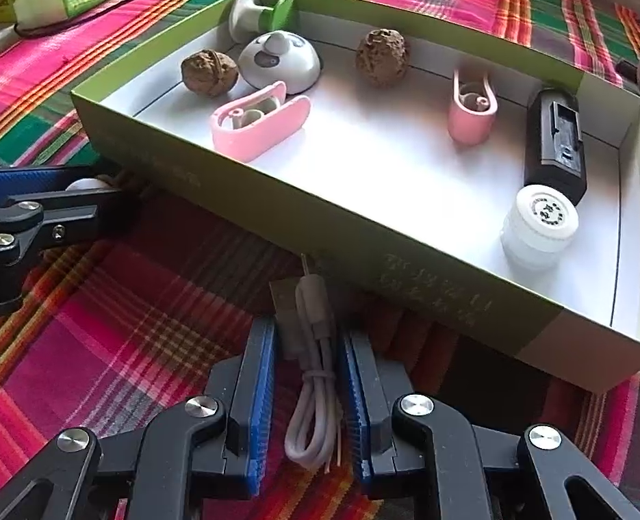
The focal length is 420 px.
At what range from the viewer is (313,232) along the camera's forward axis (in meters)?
0.128

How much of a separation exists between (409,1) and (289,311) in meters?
0.278

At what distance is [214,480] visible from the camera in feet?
0.224

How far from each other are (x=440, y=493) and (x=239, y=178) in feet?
0.336

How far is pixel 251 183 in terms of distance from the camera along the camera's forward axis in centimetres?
12.5

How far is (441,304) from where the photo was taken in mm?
123

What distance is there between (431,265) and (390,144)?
0.283ft

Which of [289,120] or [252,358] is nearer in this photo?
[252,358]

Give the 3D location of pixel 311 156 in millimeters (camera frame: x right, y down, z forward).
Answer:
(-4, -44, 176)

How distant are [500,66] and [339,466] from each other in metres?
0.198

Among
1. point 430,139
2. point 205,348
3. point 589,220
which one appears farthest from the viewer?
point 430,139

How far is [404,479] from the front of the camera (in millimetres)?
70

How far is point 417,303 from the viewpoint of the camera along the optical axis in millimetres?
130

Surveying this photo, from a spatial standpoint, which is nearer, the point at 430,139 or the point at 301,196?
the point at 301,196

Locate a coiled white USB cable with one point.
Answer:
(314,377)

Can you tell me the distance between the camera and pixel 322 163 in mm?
174

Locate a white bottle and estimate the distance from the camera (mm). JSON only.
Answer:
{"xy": [539, 226], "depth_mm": 132}

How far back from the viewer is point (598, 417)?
11.3 cm

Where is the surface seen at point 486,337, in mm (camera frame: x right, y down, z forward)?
(52, 25, 124)
